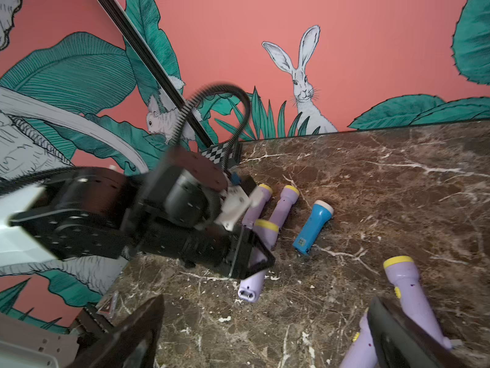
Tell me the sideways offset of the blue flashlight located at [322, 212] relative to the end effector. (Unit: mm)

right 124

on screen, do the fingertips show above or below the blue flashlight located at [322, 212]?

below

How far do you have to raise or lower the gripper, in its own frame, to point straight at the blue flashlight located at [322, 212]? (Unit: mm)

down 162

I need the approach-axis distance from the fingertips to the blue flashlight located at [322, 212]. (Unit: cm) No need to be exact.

33

